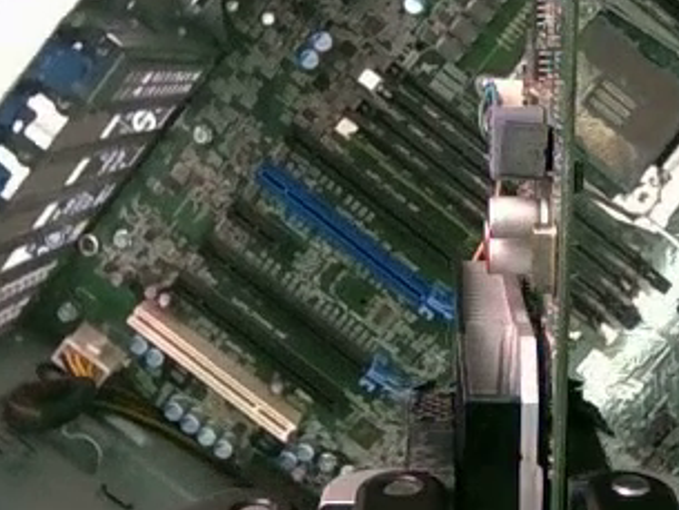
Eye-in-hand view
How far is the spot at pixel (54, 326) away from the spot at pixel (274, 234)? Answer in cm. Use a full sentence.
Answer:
The spot at pixel (54, 326) and the spot at pixel (274, 234) sit about 10.9 cm from each other.
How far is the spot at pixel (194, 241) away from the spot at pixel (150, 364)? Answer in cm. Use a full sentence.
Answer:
The spot at pixel (194, 241) and the spot at pixel (150, 364) sit about 5.7 cm from each other.
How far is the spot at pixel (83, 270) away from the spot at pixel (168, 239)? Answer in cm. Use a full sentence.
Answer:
The spot at pixel (83, 270) and the spot at pixel (168, 239) sit about 4.1 cm from each other.
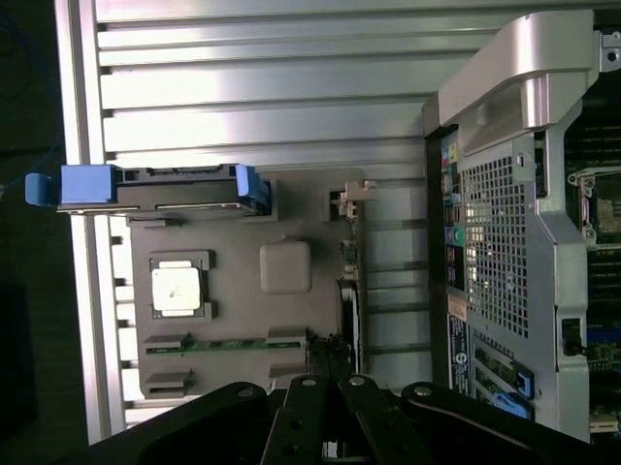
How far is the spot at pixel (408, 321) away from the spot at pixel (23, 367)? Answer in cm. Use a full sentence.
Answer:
The spot at pixel (408, 321) and the spot at pixel (23, 367) sit about 136.4 cm from each other.
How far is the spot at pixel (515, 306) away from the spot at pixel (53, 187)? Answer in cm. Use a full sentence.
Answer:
The spot at pixel (515, 306) and the spot at pixel (53, 187) sit about 27.9 cm from each other.
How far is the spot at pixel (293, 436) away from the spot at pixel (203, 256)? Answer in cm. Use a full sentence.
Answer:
The spot at pixel (293, 436) and the spot at pixel (203, 256) sit about 28.1 cm from each other.
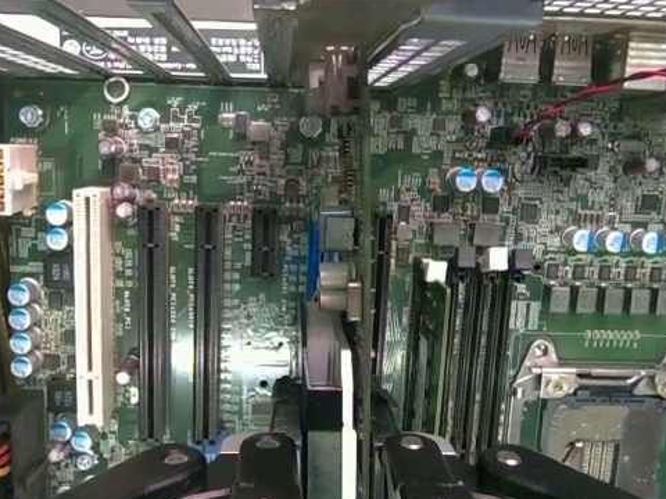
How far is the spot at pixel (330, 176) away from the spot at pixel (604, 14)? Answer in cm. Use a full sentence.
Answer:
The spot at pixel (330, 176) and the spot at pixel (604, 14) sit about 9.8 cm from each other.
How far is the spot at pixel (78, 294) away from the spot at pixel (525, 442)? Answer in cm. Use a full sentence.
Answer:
The spot at pixel (78, 294) and the spot at pixel (525, 442) sit about 17.9 cm from each other.
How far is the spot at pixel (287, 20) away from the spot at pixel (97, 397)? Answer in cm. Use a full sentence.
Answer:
The spot at pixel (287, 20) and the spot at pixel (97, 397) sit about 15.4 cm from each other.
